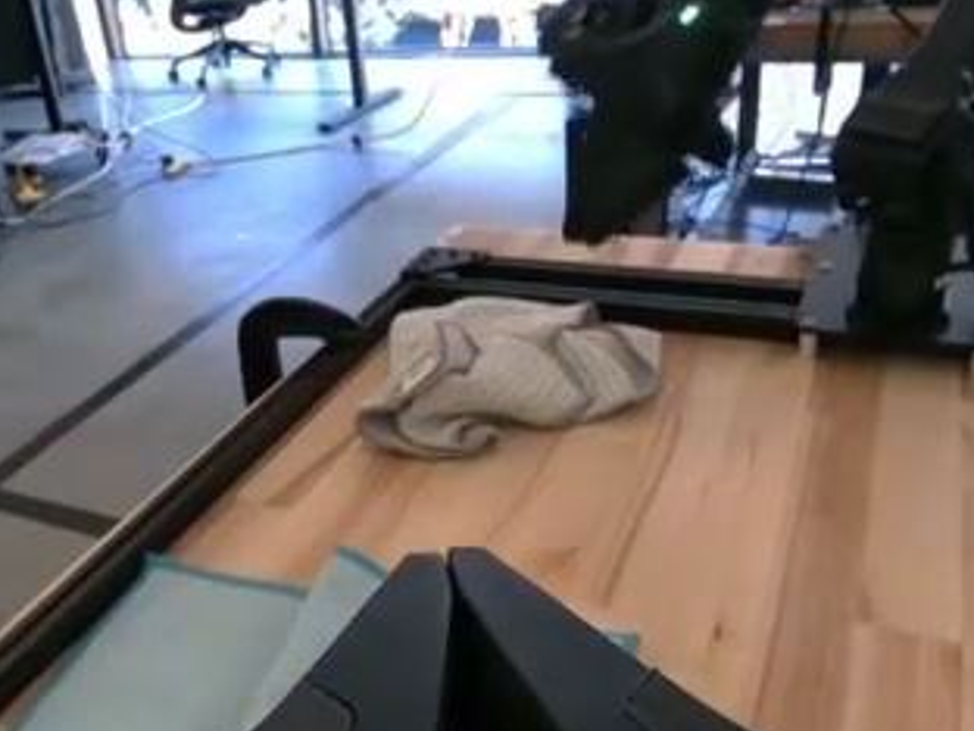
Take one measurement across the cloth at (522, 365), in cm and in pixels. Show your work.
Actual span ≈ 20.7 cm
Opposite edges: (373, 398), (657, 337)
Span in the image = √((657 - 373)² + (398 - 337)²) = 290 px
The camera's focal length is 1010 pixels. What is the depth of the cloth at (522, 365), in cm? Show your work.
Depth = focal length × actual span / span in the image = 1010 × 20.7 / 290 = 72.1 cm
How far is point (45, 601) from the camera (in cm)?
53.3
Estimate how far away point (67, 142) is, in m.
4.305
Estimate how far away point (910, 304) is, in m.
0.679
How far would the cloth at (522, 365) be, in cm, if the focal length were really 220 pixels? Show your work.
Depth = focal length × actual span / span in the image = 220 × 20.7 / 290 = 15.7 cm
